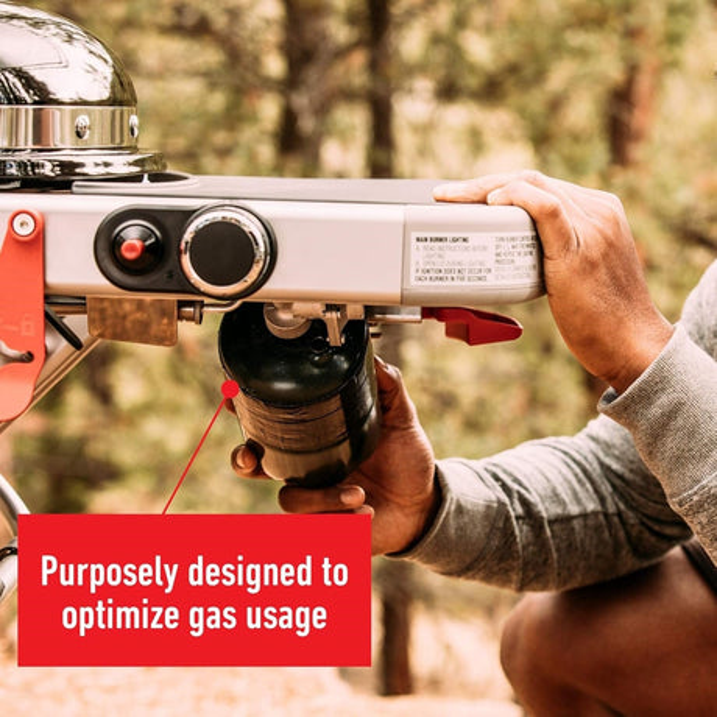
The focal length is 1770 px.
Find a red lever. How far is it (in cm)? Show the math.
Pixel: (476, 324)
Edges: (421, 315), (521, 332)
Size in the image = sqrt((521 - 421)^2 + (332 - 315)^2) = 101 px
Real size: about 6.4 cm
Depth = focal length * real size / size in the image = 1770 * 6.4 / 101 = 112.2 cm
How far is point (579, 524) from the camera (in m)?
1.49
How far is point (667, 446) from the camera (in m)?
1.22
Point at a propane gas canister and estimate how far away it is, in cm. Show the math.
Pixel: (303, 396)
Edges: (239, 307), (353, 468)
Size in the image = sqrt((353 - 239)^2 + (468 - 307)^2) = 197 px
Real size: about 12.7 cm
Depth = focal length * real size / size in the image = 1770 * 12.7 / 197 = 114.1 cm
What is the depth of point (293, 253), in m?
1.00
